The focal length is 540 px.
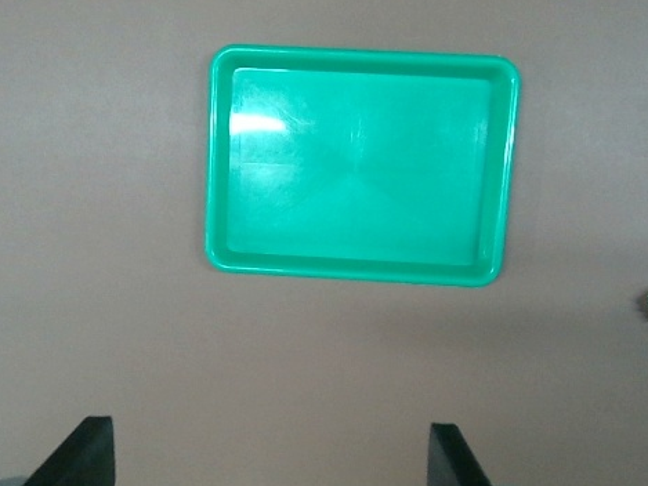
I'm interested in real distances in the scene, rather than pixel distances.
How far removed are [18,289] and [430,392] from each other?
0.52m

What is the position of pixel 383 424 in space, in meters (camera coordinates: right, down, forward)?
(0.073, 0.226, 0.664)

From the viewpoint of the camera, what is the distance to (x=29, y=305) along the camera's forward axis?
2.124 ft

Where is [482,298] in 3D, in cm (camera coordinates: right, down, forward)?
(18.8, 6.7, 64.2)

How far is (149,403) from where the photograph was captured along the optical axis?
66.4 cm

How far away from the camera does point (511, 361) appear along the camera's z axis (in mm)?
652

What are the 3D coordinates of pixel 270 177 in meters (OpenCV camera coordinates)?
(-0.063, -0.076, 0.625)

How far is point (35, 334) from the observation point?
653 mm

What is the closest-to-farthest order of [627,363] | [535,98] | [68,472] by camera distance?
1. [68,472]
2. [535,98]
3. [627,363]

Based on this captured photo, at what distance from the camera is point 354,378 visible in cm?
65.7

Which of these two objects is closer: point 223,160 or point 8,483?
point 223,160

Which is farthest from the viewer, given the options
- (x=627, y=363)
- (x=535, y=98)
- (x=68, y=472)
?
(x=627, y=363)

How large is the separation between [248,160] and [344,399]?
313 millimetres

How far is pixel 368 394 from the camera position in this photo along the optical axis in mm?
659

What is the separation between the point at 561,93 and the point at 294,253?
1.156ft

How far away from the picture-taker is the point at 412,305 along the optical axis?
0.64 meters

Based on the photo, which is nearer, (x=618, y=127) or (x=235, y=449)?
(x=618, y=127)

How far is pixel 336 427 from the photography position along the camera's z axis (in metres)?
0.67

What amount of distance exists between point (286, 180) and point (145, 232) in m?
0.18

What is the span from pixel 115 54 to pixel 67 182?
6.33 inches

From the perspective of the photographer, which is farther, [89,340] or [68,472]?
[89,340]

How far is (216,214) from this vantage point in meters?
0.61

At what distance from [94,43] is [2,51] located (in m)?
0.11
